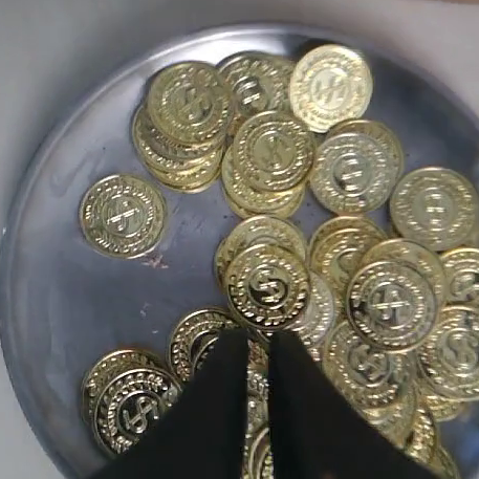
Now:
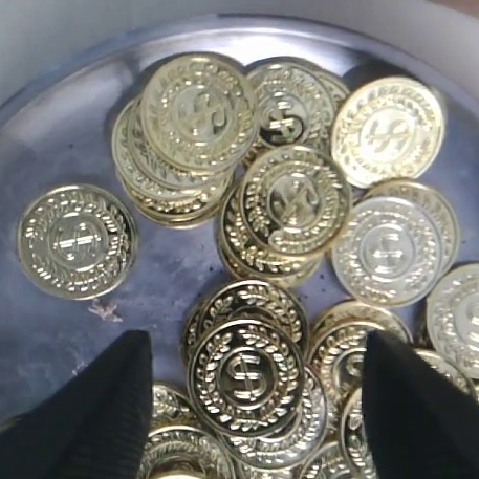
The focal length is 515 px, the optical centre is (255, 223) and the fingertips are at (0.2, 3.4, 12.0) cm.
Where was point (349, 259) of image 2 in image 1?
[324, 185]
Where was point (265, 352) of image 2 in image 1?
[278, 265]
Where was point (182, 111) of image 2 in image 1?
[178, 104]
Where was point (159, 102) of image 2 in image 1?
[160, 101]
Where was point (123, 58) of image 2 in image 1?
[127, 77]
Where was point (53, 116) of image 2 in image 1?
[88, 128]
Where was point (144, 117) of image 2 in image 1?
[152, 115]
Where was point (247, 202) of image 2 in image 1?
[240, 160]
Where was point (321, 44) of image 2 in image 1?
[266, 36]
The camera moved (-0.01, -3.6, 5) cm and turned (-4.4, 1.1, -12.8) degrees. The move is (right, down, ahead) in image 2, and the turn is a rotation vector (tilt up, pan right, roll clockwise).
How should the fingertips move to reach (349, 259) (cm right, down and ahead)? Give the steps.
Same point in image 1: (324, 185)
Lens distortion: small
Corrected for the turn = (324, 185) rotated by (4.4, -1.1, 12.8) degrees = (326, 161)
Shift in y = 161 - 259 = -98 px
Pixels from centre = 161 - 223 = -62 px
Depth = (focal length * move down - pixels from centre * move ahead) / shift = (515 * (-3.6) - (-62) * 5) / (-98) = (-1854 - (-310)) / (-98) = -1544 / (-98) = 15.8 cm
Right of the camera = (x - centre x) * depth / focal length = (349 - 255) * 15.8 / 515 = 2.9 cm
Down from the camera = (y - centre y) * depth / focal length = (259 - 223) * 15.8 / 515 = 1.1 cm
From the fingertips = (right, down, depth) - fingertips = (2.9, 1.1, 15.8) - (0.2, 3.4, 12.0) = (2.7, -2.3, 3.8) cm
Between the fingers? no
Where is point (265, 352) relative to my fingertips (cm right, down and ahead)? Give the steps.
Same point in image 1: (278, 265)
Lens distortion: small
Corrected for the turn = (278, 265) rotated by (4.4, -1.1, 12.8) degrees = (263, 229)
Shift in y = 229 - 352 = -123 px
Pixels from centre = 229 - 223 = 6 px
Depth = (focal length * move down - pixels from centre * move ahead) / shift = (515 * (-3.6) - 6 * 5) / (-123) = (-1854 - 30) / (-123) = -1884 / (-123) = 15.3 cm
Right of the camera = (x - centre x) * depth / focal length = (265 - 255) * 15.3 / 515 = 0.3 cm
Down from the camera = (y - centre y) * depth / focal length = (352 - 223) * 15.3 / 515 = 3.8 cm
From the fingertips = (right, down, depth) - fingertips = (0.3, 3.8, 15.3) - (0.2, 3.4, 12.0) = (0.1, 0.4, 3.3) cm
Between the fingers? no
